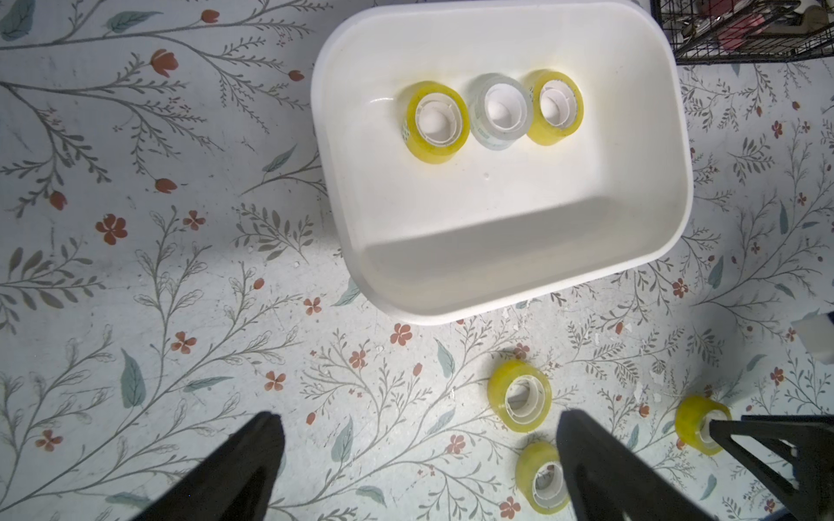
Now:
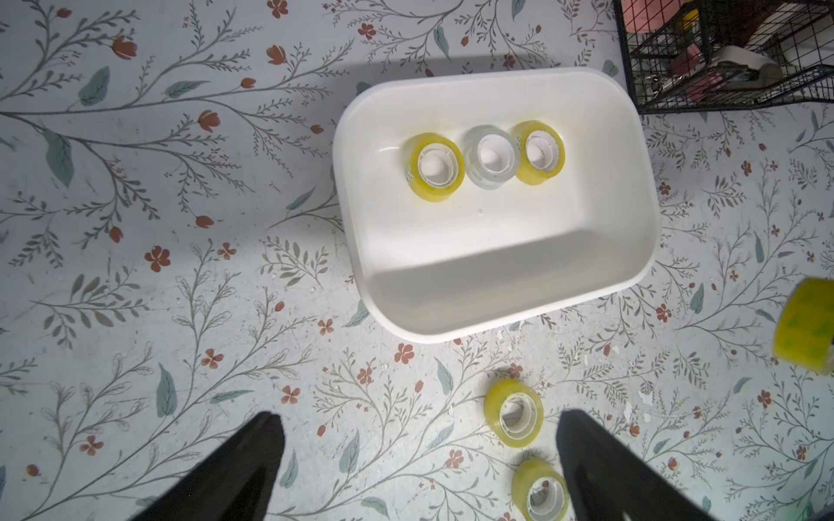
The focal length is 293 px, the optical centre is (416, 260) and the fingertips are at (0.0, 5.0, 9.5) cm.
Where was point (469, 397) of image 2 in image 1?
[472, 379]
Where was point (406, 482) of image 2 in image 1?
[404, 469]
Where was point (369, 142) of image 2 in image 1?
[357, 90]
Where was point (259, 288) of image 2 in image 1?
[234, 263]
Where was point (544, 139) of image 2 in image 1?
[559, 90]
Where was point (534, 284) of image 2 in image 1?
[546, 257]
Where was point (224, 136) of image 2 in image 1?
[184, 83]
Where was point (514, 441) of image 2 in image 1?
[519, 425]
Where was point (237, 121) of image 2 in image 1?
[199, 64]
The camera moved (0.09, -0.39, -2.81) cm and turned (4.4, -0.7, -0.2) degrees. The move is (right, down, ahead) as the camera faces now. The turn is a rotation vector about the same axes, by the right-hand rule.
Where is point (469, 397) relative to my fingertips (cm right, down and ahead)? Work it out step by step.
In image 1: (472, 379)
Lens distortion: small, but non-square pixels can throw off triangulation
Estimated depth ≈ 25.8 cm
Right of the camera ≈ 4.7 cm
Down from the camera ≈ 11.3 cm
From the fingertips = (right, down, depth) - fingertips = (4.7, 11.3, 25.8) - (0.0, 5.0, 9.5) = (4.7, 6.3, 16.3) cm
Between the fingers? no
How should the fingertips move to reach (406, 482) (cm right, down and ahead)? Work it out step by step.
In image 1: (404, 469)
Lens distortion: small
Corrected for the turn = (404, 469) rotated by (-4.4, 0.7, 0.2) degrees = (406, 505)
Shift in y = 505 - 482 = 23 px
Pixels from centre = 505 - 260 = 245 px
Depth = (focal length · move down - pixels from centre · move ahead) / shift = (293 · (-0.39) - 245 · (-2.81)) / 23 = (-114.27 - (-688.45)) / 23 = 574.18 / 23 = 25.0 cm
Right of the camera ≈ -0.9 cm
Down from the camera ≈ 17.8 cm
From the fingertips = (right, down, depth) - fingertips = (-0.9, 17.8, 25.0) - (0.0, 5.0, 9.5) = (-0.9, 12.8, 15.5) cm
Between the fingers? no
